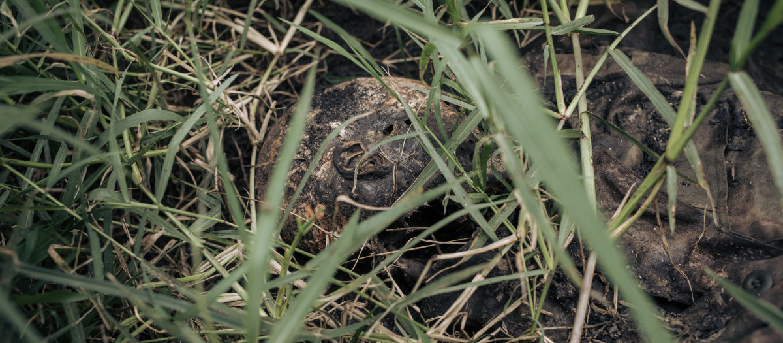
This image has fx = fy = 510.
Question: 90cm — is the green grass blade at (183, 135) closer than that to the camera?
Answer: yes

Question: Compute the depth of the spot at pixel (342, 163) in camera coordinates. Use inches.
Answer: I'd estimate 16.7in.

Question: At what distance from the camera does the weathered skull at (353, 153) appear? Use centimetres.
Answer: 42.8cm or so.

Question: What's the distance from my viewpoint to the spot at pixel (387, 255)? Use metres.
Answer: 0.434m from the camera.

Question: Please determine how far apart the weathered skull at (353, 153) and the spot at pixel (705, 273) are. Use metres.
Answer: Roughly 0.287m.

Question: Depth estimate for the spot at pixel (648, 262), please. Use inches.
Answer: Roughly 15.7in.

